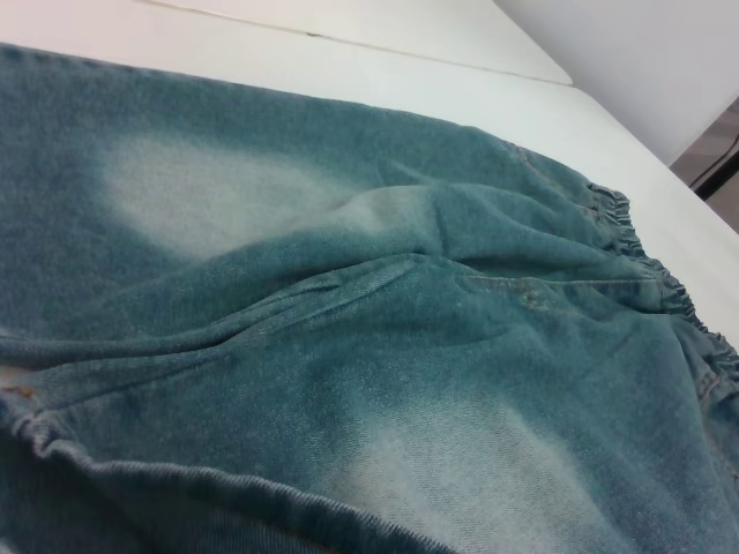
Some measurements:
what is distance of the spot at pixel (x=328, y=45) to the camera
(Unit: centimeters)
53.6
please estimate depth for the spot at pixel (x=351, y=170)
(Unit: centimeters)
39.8
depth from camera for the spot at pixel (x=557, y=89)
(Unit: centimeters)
80.1
